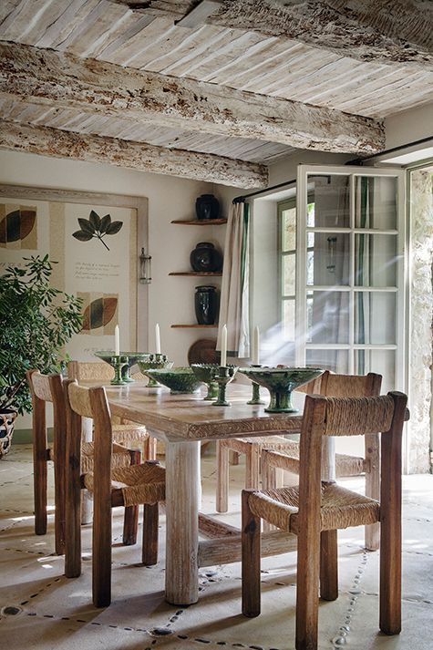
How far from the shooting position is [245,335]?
652cm

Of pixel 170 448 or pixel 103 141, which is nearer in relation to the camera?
pixel 170 448

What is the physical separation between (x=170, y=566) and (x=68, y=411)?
0.80 metres

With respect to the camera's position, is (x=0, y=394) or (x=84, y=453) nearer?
(x=84, y=453)

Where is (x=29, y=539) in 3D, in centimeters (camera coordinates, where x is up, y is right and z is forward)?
(-107, -93, 360)

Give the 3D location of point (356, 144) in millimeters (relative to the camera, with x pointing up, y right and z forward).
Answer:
(1221, 950, 4891)

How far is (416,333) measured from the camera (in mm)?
5195

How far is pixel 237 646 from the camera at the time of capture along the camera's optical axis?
240 cm

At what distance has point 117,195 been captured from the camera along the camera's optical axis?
6.74 m

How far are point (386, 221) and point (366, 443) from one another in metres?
2.08

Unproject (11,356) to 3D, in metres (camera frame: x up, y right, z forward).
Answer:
(-0.24, -1.55, 5.46)

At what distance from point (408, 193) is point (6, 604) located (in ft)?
12.3

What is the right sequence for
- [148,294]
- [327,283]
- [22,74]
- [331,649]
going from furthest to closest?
[148,294] > [327,283] > [22,74] > [331,649]

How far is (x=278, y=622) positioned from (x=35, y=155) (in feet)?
16.1

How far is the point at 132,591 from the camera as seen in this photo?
9.48ft

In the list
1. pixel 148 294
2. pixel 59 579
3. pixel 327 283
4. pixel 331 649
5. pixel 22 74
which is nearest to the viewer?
pixel 331 649

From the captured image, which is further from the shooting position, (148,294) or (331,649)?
(148,294)

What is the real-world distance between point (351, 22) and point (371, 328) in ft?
9.07

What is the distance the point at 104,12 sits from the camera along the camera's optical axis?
331 centimetres

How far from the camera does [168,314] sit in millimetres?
7012

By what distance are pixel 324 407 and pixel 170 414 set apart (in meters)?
0.65

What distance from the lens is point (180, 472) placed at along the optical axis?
107 inches

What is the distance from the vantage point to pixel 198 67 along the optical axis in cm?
404
